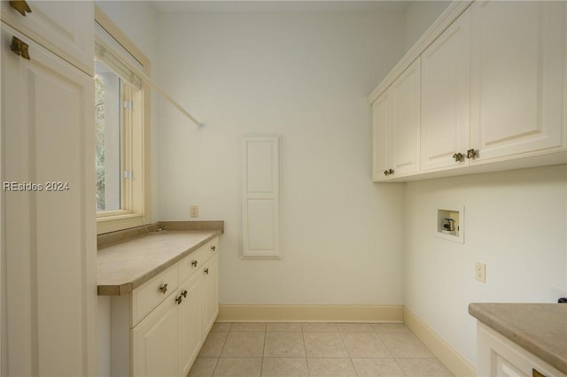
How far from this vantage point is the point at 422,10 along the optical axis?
2.20 m

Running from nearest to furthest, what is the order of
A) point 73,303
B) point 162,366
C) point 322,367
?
point 73,303
point 162,366
point 322,367

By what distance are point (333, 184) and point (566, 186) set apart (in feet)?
5.22

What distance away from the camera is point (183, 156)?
2.48m

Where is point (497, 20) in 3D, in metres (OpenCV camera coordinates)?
(0.92, -0.72, 1.05)

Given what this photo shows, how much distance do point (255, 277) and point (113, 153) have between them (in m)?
1.70

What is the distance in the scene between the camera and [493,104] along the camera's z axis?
42.4 inches

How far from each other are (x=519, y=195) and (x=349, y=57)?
1913 mm

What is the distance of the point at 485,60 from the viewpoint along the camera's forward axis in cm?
111

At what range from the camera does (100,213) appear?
1799mm

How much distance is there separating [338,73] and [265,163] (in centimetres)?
117

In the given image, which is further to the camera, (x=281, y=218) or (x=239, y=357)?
(x=281, y=218)

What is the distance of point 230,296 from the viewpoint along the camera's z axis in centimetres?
247

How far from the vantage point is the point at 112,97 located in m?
2.03

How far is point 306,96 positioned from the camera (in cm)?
248

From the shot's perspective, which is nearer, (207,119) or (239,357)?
(239,357)

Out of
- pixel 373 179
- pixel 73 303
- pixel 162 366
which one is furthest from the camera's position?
pixel 373 179

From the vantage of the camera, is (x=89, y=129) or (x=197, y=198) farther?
(x=197, y=198)

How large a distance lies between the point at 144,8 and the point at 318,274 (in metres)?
3.01

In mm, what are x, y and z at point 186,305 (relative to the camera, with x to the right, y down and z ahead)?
(-629, 761, 1589)

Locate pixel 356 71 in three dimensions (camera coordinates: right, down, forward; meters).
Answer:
(0.74, -1.19, 2.48)

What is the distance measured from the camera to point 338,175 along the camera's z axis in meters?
2.48

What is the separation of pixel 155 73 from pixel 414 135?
7.97 feet
